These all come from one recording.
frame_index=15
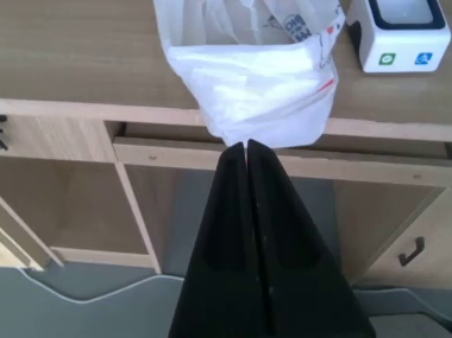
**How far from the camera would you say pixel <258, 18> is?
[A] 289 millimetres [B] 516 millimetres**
B

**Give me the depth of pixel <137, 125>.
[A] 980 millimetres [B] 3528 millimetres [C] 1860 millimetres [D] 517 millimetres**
D

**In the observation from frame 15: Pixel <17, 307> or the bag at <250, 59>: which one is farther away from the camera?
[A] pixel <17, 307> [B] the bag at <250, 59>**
A

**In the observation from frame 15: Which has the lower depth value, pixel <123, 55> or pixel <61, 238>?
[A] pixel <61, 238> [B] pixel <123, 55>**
B

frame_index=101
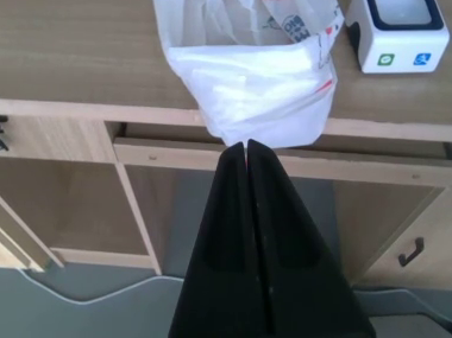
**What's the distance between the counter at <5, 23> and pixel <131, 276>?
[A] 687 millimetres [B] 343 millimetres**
A

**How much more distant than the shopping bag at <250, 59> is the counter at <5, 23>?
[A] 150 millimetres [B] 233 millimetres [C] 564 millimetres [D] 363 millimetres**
A

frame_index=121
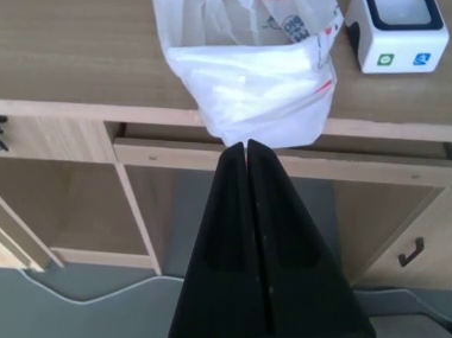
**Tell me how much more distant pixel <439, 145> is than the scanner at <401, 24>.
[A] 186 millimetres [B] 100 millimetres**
B

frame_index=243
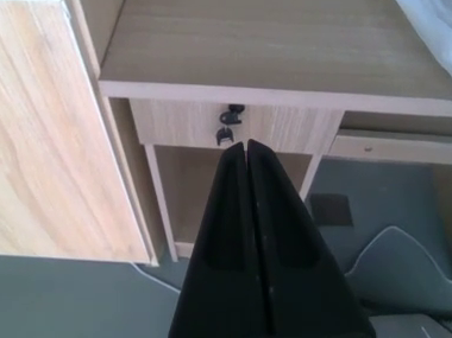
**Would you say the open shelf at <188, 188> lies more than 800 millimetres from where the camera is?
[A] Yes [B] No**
A

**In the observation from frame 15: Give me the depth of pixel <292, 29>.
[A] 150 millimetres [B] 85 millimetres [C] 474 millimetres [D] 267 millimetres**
C

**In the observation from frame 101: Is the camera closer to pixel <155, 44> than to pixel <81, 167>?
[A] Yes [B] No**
A

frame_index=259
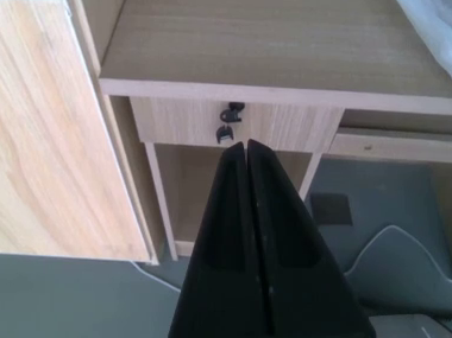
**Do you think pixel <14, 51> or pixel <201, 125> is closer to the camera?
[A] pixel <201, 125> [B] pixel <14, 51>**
B

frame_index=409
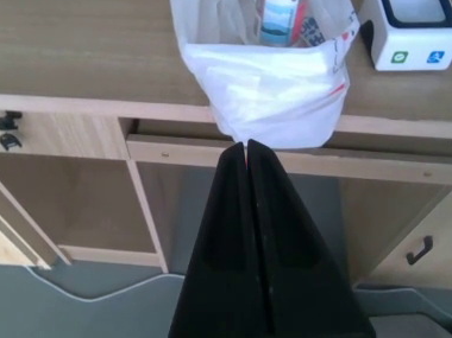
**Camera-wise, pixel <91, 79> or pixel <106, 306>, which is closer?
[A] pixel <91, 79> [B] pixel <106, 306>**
A

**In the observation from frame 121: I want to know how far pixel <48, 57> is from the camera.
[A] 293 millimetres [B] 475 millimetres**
B

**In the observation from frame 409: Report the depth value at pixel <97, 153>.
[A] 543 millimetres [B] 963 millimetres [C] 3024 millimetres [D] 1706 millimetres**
A

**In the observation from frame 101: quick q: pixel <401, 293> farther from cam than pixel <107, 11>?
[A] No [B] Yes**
B

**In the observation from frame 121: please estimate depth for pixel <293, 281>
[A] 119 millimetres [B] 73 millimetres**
B

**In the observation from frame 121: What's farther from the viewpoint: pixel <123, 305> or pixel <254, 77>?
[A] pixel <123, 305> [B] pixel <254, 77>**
A

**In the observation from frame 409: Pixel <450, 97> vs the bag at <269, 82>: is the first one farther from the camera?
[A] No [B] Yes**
B

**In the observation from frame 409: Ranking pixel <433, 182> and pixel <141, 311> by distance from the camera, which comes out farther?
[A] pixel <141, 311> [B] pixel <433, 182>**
A

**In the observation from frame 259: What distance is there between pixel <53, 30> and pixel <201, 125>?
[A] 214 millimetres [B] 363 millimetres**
A

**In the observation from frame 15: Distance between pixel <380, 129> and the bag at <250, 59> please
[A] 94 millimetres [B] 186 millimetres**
B

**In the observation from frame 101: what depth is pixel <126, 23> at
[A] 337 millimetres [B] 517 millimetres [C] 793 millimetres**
B

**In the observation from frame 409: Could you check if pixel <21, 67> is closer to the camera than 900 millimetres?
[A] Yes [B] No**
A

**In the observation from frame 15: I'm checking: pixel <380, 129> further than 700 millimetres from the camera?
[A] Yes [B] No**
B

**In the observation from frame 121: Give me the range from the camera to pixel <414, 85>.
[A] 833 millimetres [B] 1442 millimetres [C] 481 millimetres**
C

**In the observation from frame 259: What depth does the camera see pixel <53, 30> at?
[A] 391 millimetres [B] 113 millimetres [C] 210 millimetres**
A

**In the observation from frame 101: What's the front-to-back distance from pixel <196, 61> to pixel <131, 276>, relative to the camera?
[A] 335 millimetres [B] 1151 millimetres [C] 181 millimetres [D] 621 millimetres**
D

